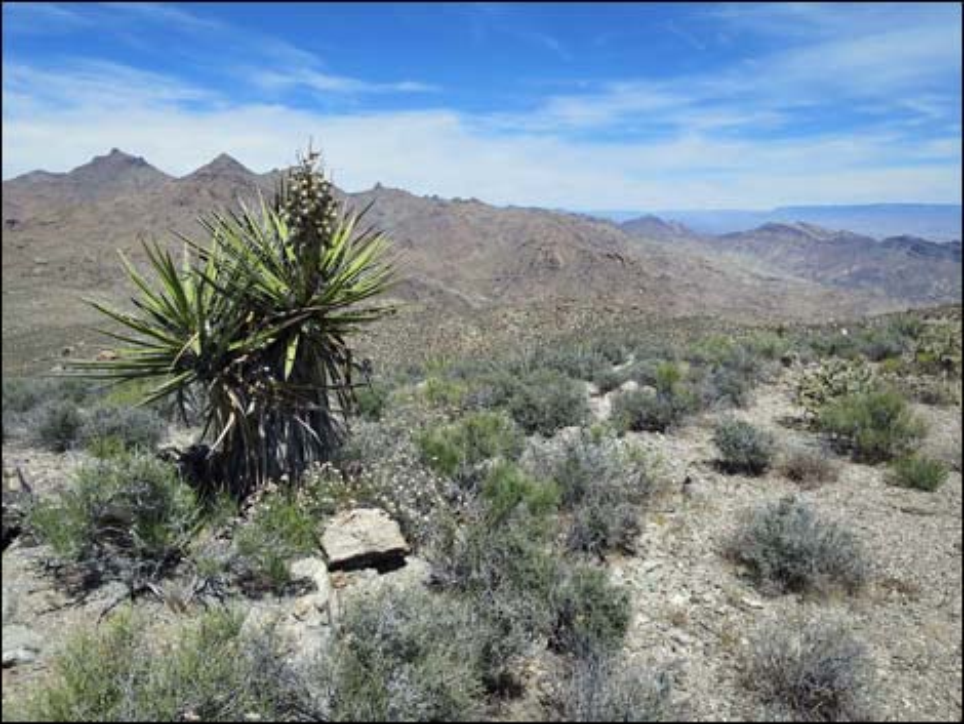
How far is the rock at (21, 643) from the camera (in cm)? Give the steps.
Edges: (15, 623), (15, 666)
Actual span ≈ 24.5 cm
Span in pixels = 666 - 623 = 43 px
Focal length ≈ 640 px
Depth = focal length · actual span / span in pixels = 640 · 24.5 / 43 = 364.7 cm
